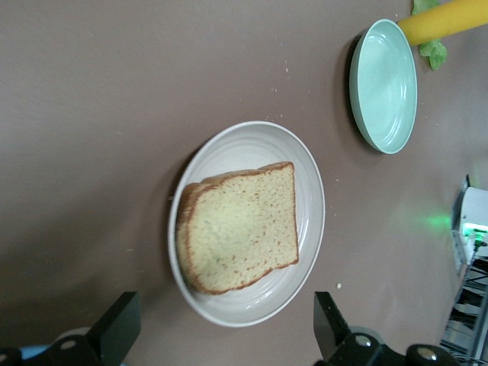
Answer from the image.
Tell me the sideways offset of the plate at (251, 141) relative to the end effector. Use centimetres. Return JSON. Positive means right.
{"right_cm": 1.5}
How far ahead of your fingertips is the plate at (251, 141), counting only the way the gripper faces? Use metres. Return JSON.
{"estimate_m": 0.138}
